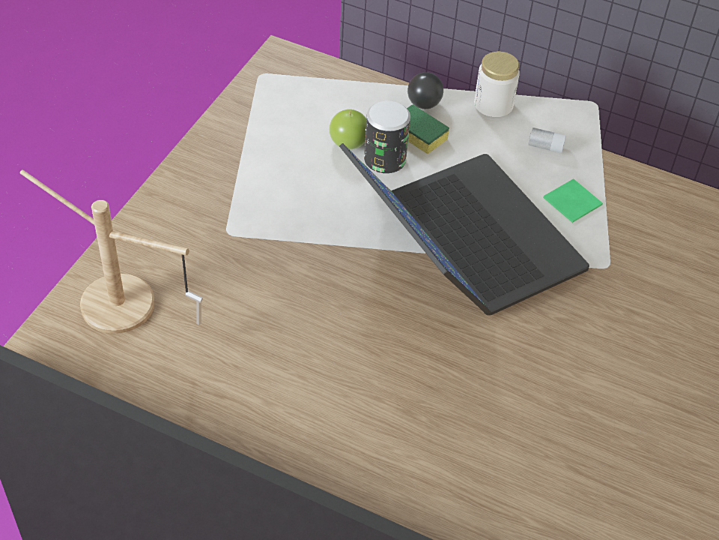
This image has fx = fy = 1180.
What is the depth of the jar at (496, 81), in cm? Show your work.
Physical size ≈ 11.8 cm
Endpoints: (491, 116), (502, 51)
Size in the image = √((502 − 491)² + (116 − 51)²) = 66 px
Distance = focal length × physical size ÷ size in the image = 1180 × 11.8 ÷ 66 = 211.0 cm
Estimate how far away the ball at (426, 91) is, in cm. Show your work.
Physical size ≈ 6.5 cm
Endpoints: (412, 77), (438, 103)
Size in the image = √((438 − 412)² + (103 − 77)²) = 37 px
Distance = focal length × physical size ÷ size in the image = 1180 × 6.5 ÷ 37 = 207.3 cm
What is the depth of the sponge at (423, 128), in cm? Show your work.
Physical size ≈ 6.3 cm
Endpoints: (413, 145), (431, 116)
Size in the image = √((431 − 413)² + (145 − 116)²) = 34 px
Distance = focal length × physical size ÷ size in the image = 1180 × 6.3 ÷ 34 = 218.6 cm
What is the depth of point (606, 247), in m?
1.969
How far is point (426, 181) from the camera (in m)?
2.034
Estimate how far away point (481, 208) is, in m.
1.998
